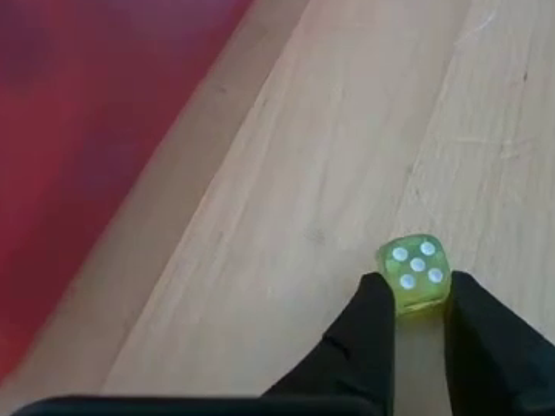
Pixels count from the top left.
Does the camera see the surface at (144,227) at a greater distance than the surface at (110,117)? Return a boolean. true
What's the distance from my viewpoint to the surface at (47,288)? about 108 mm
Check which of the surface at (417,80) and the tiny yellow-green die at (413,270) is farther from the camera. the surface at (417,80)
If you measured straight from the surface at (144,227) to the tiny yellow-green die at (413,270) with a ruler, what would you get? about 65 mm
